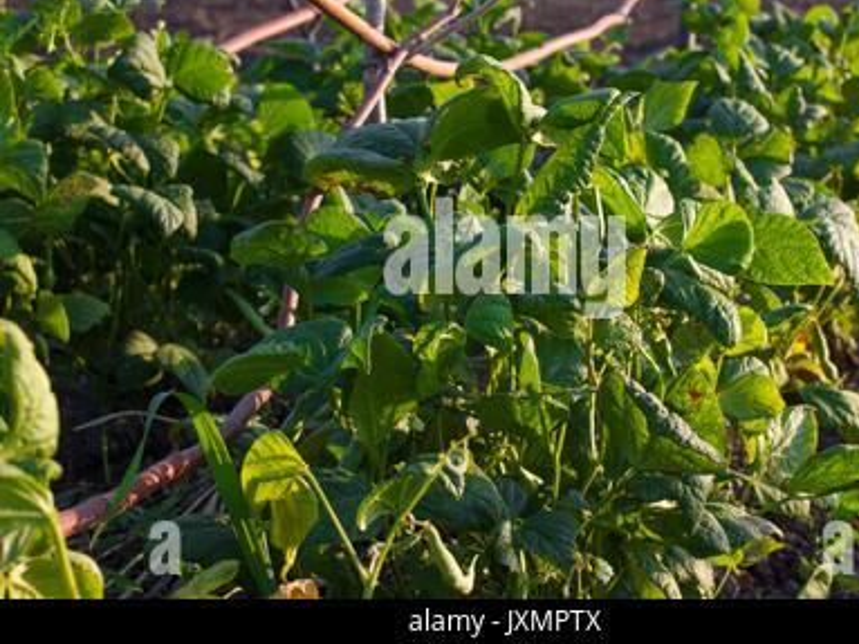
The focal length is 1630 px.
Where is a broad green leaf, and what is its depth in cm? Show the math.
Position in the image: (232, 497)
Edge pixels: (189, 396), (270, 593)
Span in pixels = sqrt((270 - 189)^2 + (593 - 396)^2) = 213 px
Real span ≈ 18.0 cm
Distance from the camera = focal length * real span / span in pixels = 1630 * 18.0 / 213 = 137.7 cm
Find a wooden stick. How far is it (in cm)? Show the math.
Position in the image: (160, 470)
Edge pixels: (63, 532), (272, 393)
Span in pixels = sqrt((272 - 63)^2 + (532 - 393)^2) = 251 px
Real span ≈ 23.1 cm
Distance from the camera = focal length * real span / span in pixels = 1630 * 23.1 / 251 = 150.0 cm
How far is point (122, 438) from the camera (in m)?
2.254
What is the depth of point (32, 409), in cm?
111.3
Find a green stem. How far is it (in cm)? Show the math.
Position in the image: (337, 526)
Edge pixels: (306, 467), (366, 586)
Span in pixels = sqrt((366 - 306)^2 + (586 - 467)^2) = 133 px
Real span ≈ 10.8 cm
Distance from the camera = focal length * real span / span in pixels = 1630 * 10.8 / 133 = 132.4 cm
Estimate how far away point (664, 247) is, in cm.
146.0
